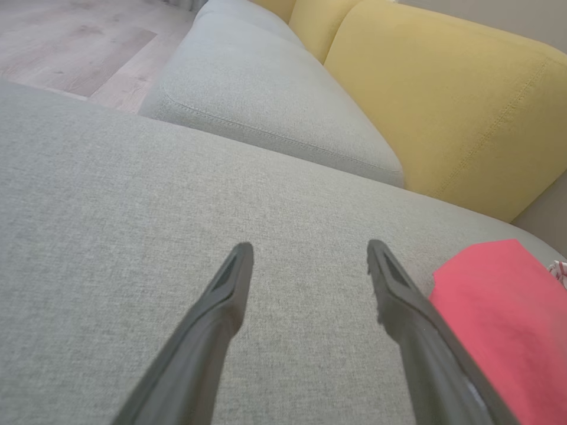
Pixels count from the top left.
### Say how much deeper the yellow backrest at pixel <462, 101> sits than the garment at pixel <515, 330>.
43 cm

### Say how much deeper the point at <409, 36> sits than the point at <416, 185>.
15 cm

### Say how much deeper the point at <473, 62> sits than the point at <472, 324>.
42 cm

### Say how much deeper the point at <48, 163> sits than the point at <375, 392>.
6 cm

### For this image, determine the depth of the point at <171, 111>.
50 cm

### Checking: how far is the yellow backrest at pixel <462, 101> from the point at <171, 111>?
59 cm

### how far is it the point at <409, 36> to the garment at pixel <515, 330>
92 cm

